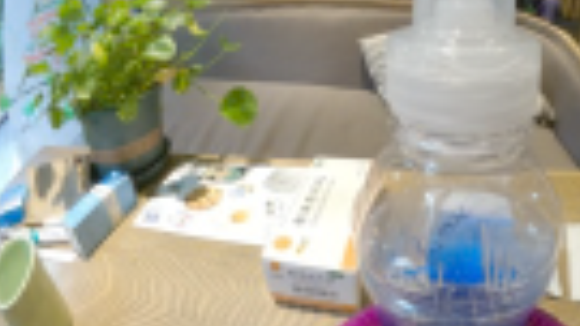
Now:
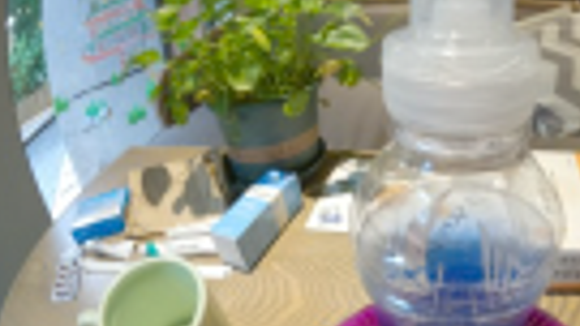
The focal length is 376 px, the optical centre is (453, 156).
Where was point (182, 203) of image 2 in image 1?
[59, 198]
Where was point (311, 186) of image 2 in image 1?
[149, 187]
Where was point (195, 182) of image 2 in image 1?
[69, 179]
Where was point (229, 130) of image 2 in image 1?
[87, 133]
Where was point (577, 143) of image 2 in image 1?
hidden
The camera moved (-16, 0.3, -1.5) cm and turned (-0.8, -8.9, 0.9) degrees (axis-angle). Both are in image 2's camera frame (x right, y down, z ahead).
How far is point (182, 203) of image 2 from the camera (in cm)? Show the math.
Same point in image 1: (59, 198)
Lens distortion: too large to triangulate
Depth by eye ≈ 36.2 cm
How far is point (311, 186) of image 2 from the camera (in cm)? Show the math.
Same point in image 1: (149, 187)
Lens distortion: too large to triangulate
Depth by eye ≈ 43.5 cm
